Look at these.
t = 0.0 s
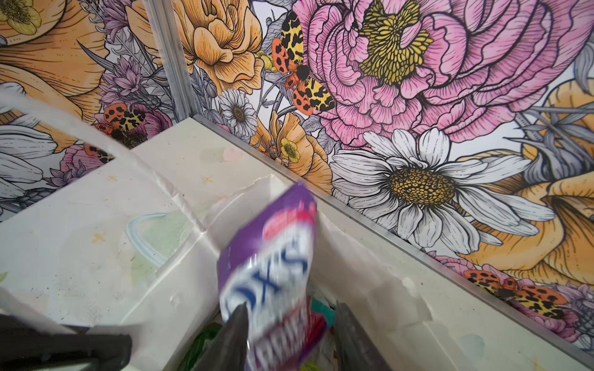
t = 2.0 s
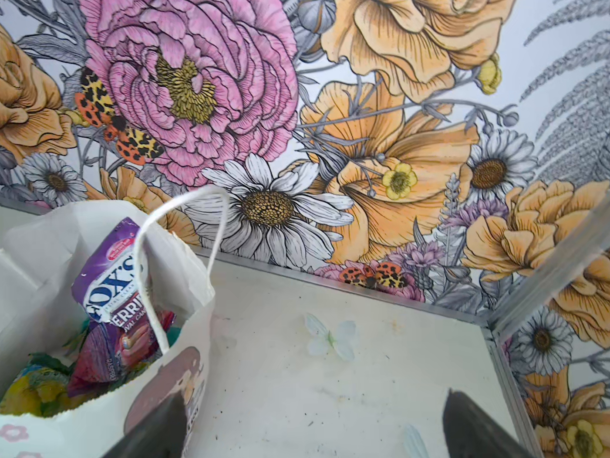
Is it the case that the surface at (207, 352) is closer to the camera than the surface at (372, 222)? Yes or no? yes
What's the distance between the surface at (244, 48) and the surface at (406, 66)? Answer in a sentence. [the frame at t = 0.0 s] I'd say 304 mm.
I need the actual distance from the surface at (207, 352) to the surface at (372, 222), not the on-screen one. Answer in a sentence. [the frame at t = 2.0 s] It's about 385 mm.
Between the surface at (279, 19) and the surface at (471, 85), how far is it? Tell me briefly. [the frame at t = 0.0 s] About 299 mm, straight-line.
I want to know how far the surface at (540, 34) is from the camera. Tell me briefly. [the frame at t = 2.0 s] 373 mm or so.
